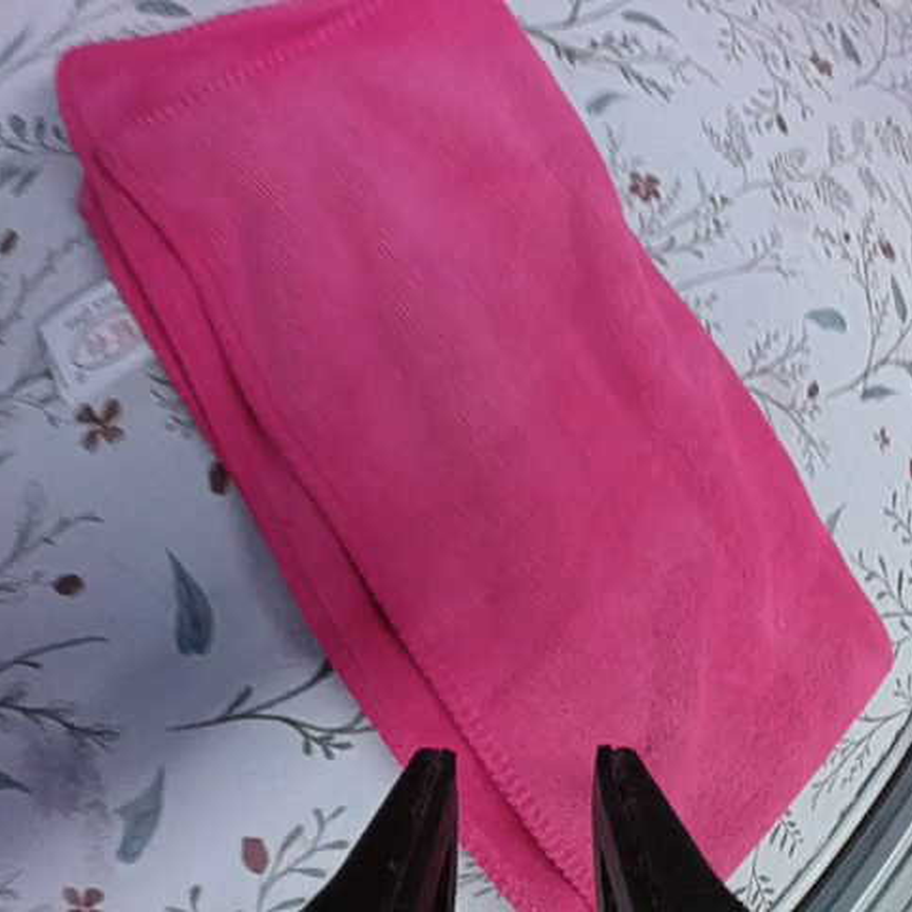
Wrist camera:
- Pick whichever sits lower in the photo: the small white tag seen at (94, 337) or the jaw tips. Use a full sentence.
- The jaw tips are lower in the photo.
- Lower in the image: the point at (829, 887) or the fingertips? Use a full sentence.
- The point at (829, 887) is lower in the image.
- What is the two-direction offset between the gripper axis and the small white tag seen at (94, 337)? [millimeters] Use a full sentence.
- In the gripper frame, pointing the fingers straight at the small white tag seen at (94, 337) calls for a shift of 115 millimeters to the left and 51 millimeters up.
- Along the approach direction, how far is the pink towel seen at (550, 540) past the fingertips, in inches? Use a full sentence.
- The axial distance from the jaws to the pink towel seen at (550, 540) is 3.1 inches.
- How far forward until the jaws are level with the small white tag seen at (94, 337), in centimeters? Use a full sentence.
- Projected onto the approach axis, the distance from the fingertips to the small white tag seen at (94, 337) comes to 8.1 centimeters.
